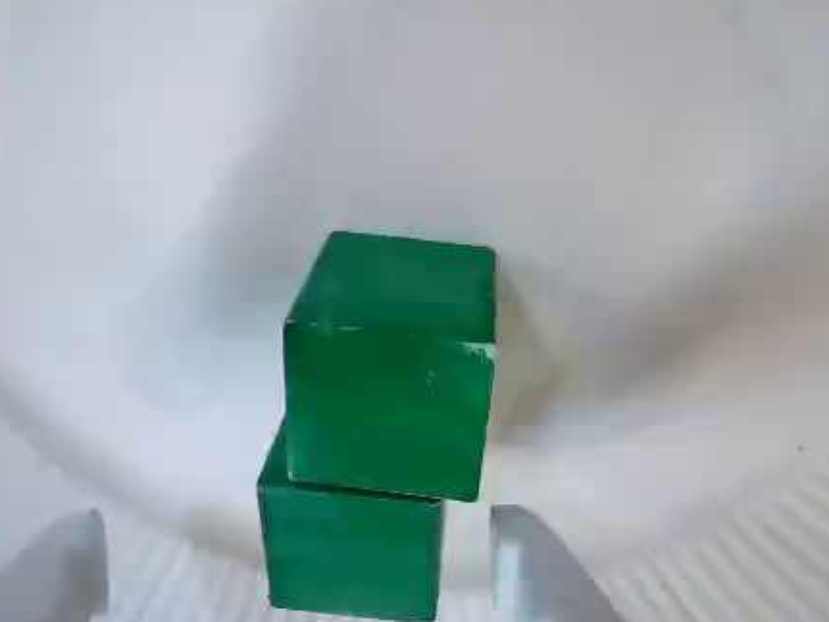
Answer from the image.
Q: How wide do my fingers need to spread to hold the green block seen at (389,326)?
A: approx. 2.1cm
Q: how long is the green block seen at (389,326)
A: approx. 3.1cm
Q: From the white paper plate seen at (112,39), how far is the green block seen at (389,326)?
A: approx. 4.9cm
